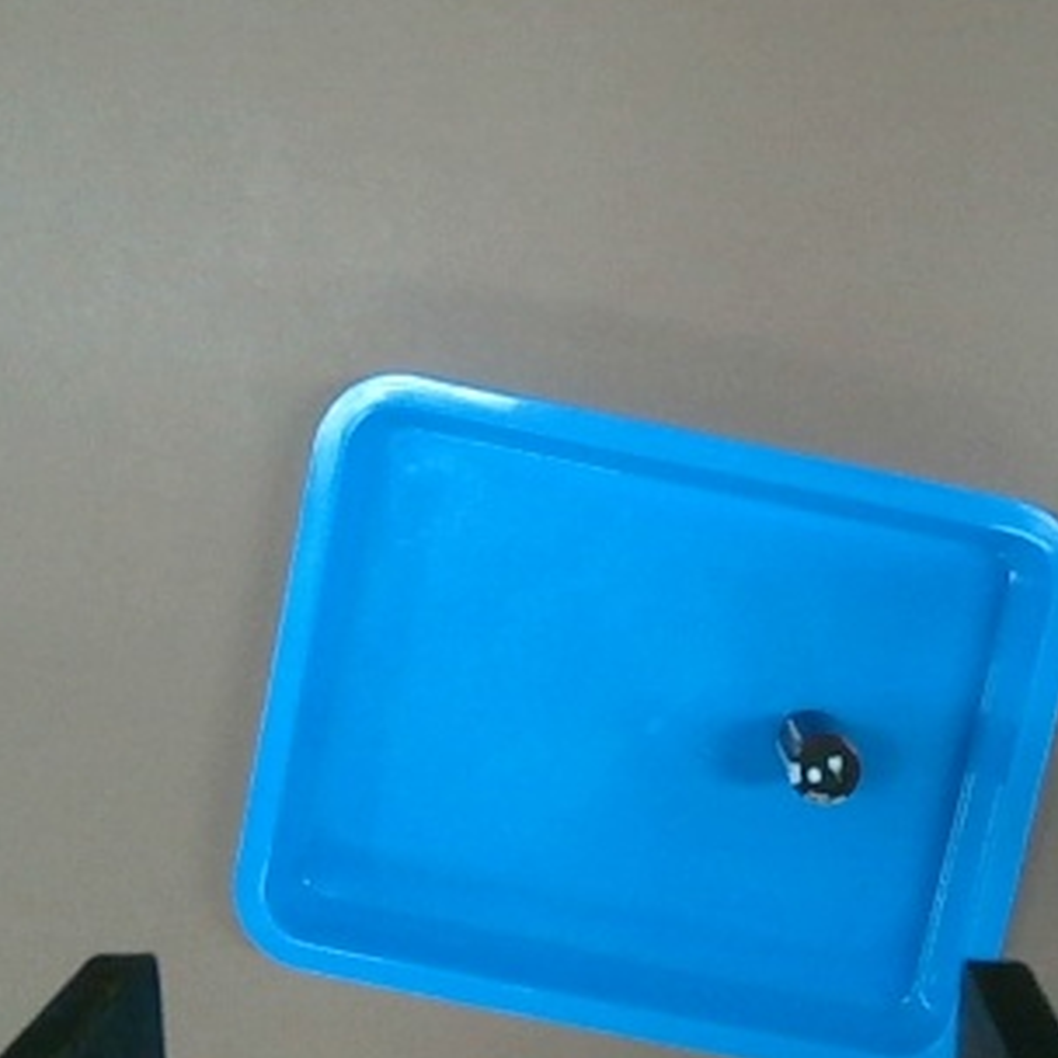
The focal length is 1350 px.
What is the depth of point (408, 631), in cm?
60.3
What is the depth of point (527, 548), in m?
0.60
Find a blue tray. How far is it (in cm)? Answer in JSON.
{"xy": [558, 617], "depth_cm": 60.4}
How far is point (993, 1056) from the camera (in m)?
0.13
